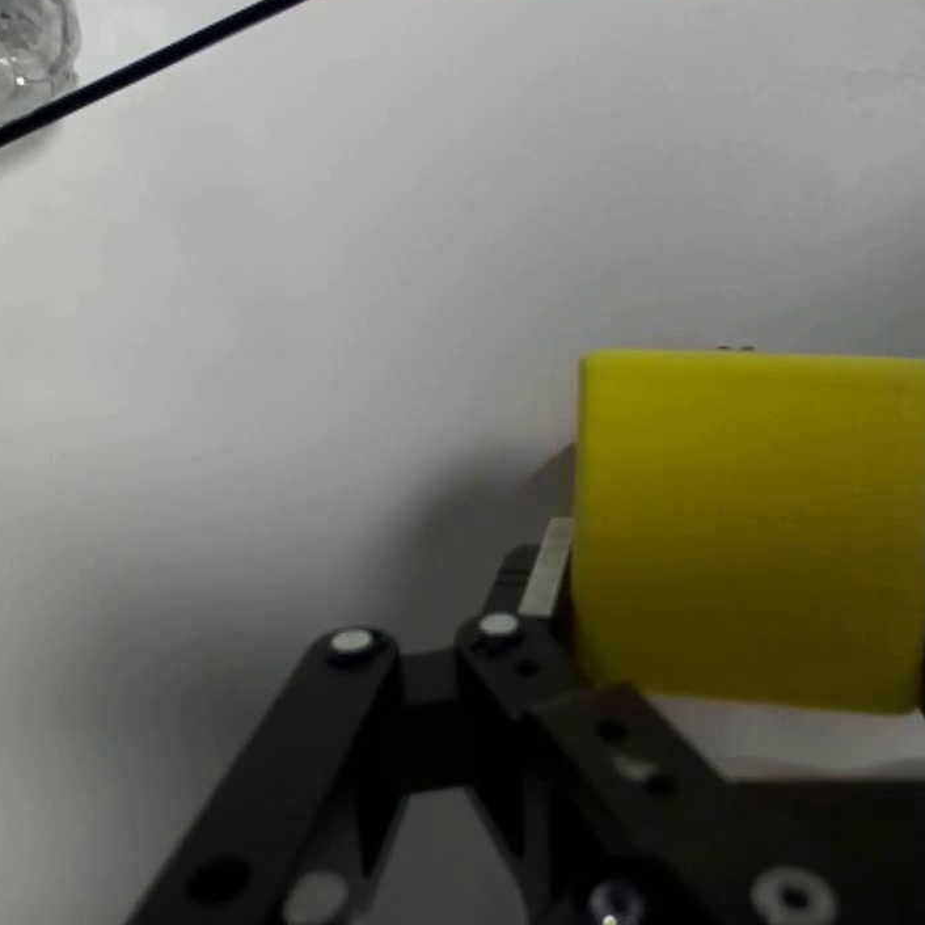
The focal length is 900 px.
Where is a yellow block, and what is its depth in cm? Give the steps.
Position in the image: (752, 455)
Edge pixels: (746, 699), (764, 355)
Apparent size = √((764 − 746)² + (699 − 355)²) = 344 px
True size ≈ 5.3 cm
Distance from the camera = focal length × true size / apparent size = 900 × 5.3 / 344 = 13.9 cm
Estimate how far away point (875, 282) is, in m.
0.275
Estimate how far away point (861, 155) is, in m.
0.273
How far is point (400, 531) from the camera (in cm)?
29.0
